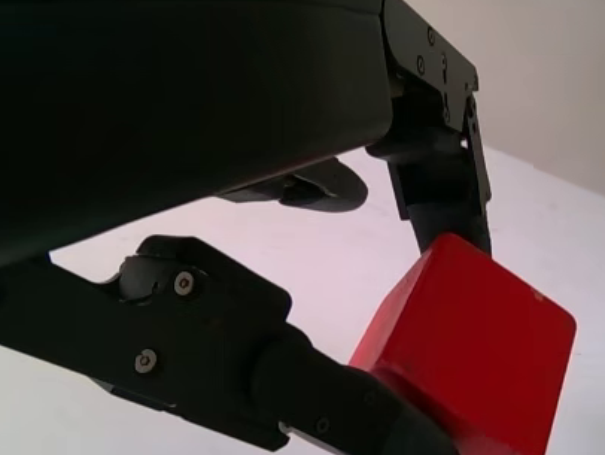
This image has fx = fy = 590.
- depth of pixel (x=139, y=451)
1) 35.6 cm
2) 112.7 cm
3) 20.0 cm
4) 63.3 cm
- 3) 20.0 cm
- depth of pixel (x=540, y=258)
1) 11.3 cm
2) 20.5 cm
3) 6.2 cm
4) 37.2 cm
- 4) 37.2 cm
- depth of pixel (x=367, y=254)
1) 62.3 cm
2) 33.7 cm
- 2) 33.7 cm
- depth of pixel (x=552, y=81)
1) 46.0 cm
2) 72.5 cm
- 1) 46.0 cm
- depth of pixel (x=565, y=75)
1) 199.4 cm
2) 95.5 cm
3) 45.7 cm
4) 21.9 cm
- 3) 45.7 cm
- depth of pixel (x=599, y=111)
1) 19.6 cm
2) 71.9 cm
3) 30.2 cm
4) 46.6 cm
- 4) 46.6 cm
